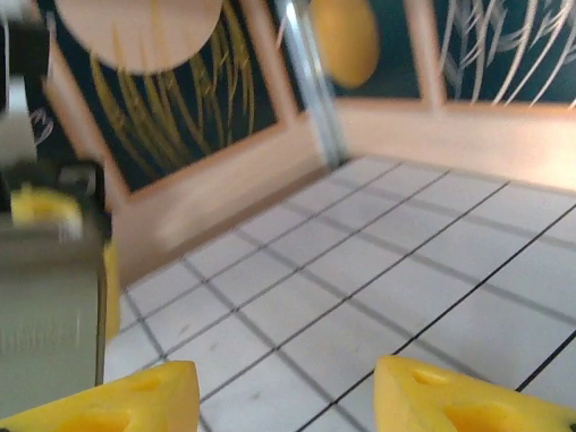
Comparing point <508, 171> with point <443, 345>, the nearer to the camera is point <443, 345>.
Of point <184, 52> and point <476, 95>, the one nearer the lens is point <476, 95>.
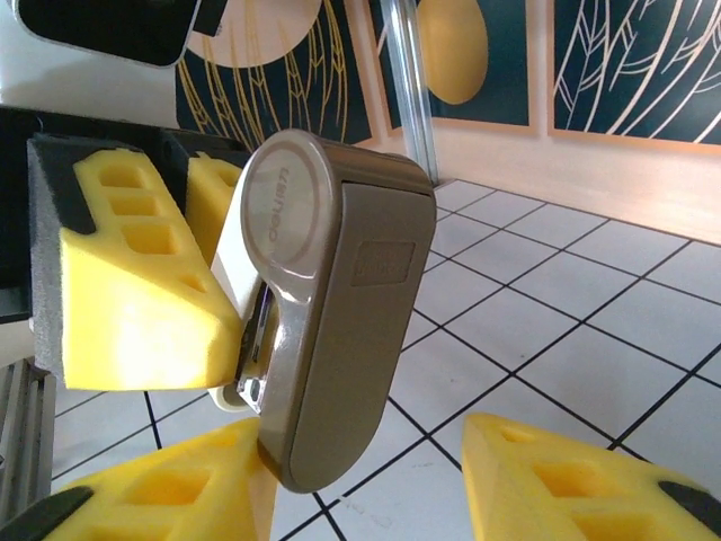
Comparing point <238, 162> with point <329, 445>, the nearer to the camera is point <329, 445>.
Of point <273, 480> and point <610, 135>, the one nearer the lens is point <273, 480>.
